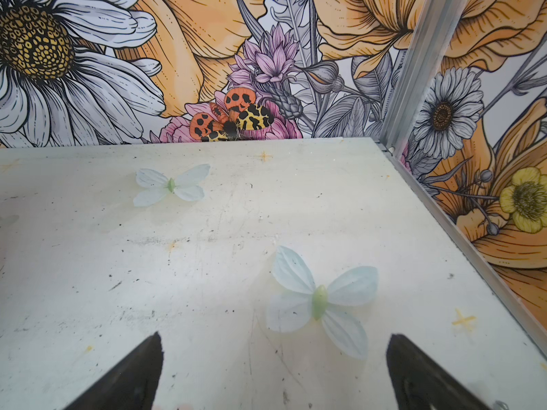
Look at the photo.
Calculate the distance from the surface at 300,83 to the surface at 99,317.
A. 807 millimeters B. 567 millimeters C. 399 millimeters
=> C
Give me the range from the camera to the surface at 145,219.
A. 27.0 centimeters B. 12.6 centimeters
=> A
